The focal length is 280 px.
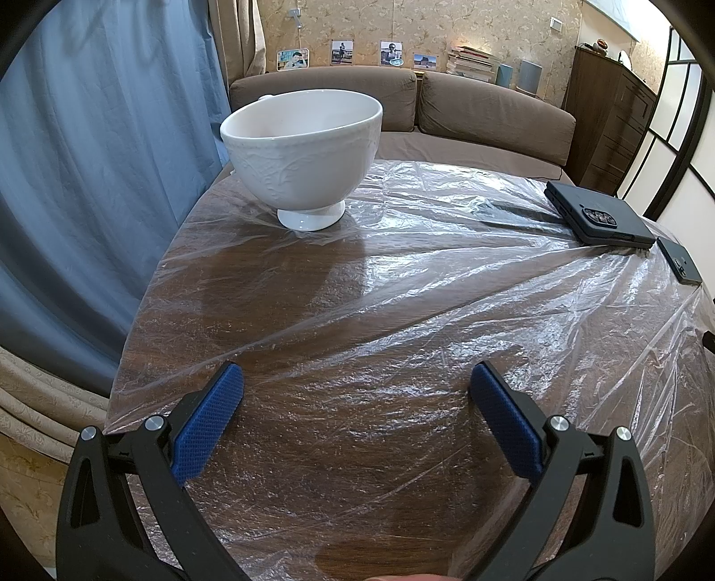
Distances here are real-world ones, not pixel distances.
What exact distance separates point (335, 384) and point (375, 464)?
1.39 inches

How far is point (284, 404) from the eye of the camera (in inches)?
3.92

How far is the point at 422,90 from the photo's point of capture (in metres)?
1.014

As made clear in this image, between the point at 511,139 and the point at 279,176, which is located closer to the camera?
the point at 279,176

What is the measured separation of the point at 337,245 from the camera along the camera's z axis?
5.83 inches

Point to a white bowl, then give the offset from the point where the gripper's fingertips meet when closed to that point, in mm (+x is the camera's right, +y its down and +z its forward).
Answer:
(304,152), offset (-20, -91, -31)

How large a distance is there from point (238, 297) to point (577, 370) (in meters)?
0.177

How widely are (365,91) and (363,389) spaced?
51.46 inches

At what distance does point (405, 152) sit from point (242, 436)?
1.177 meters

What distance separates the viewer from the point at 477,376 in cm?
9.9

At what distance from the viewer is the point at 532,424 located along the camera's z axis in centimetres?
6.3

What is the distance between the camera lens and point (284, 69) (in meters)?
1.038

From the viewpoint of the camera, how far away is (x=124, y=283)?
1.914 ft

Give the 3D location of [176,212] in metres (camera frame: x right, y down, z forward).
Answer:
(-0.637, -0.287, 0.809)

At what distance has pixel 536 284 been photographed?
0.436ft

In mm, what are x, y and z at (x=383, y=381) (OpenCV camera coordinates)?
(12, 35, 106)

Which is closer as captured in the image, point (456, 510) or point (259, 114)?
point (456, 510)

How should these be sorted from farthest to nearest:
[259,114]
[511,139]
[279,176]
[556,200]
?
[511,139] → [556,200] → [259,114] → [279,176]
